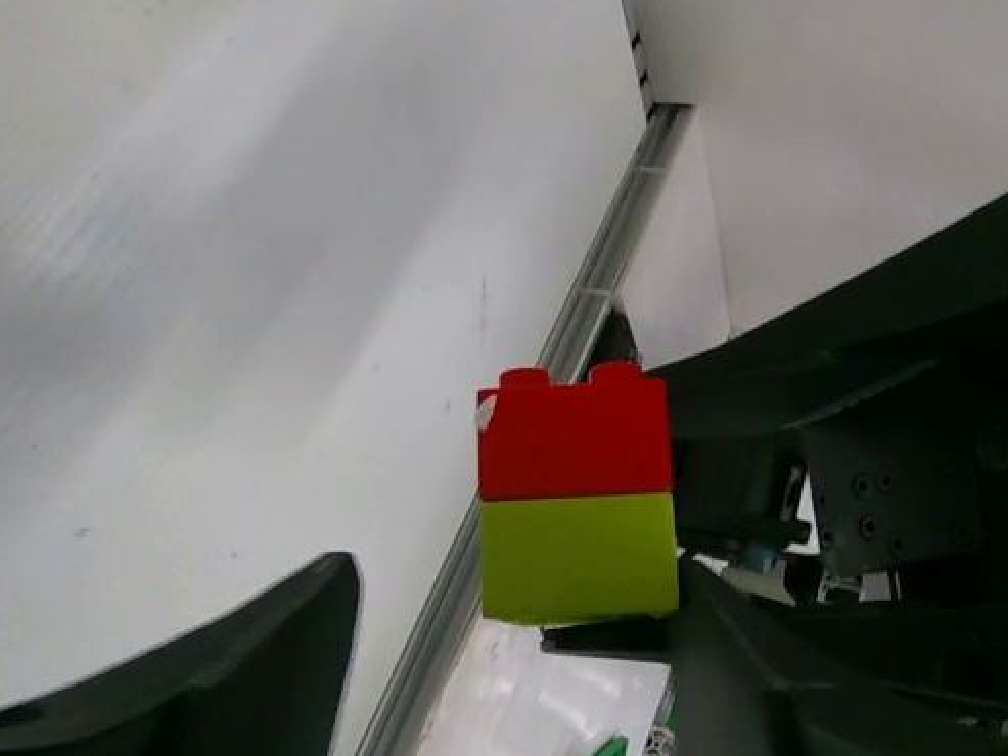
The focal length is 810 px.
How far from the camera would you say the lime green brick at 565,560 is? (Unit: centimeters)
13.0 centimeters
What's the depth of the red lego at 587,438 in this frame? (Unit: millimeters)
134 millimeters
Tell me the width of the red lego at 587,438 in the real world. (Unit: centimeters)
1.9 centimeters
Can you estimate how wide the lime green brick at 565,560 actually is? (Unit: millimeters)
20 millimeters
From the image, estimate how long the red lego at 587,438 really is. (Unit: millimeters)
31 millimeters
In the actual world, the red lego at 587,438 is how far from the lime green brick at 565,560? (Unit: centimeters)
2.1 centimeters
